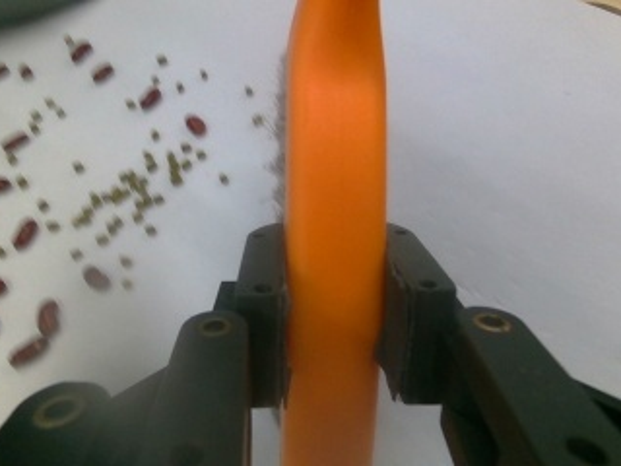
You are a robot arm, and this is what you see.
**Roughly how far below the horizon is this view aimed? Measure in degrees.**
60 degrees.

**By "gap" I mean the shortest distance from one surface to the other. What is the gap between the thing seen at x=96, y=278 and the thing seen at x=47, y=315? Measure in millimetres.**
15mm.

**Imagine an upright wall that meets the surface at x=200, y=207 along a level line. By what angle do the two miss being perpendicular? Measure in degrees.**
0 degrees.

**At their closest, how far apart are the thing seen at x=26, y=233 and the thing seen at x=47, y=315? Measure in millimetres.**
35mm.

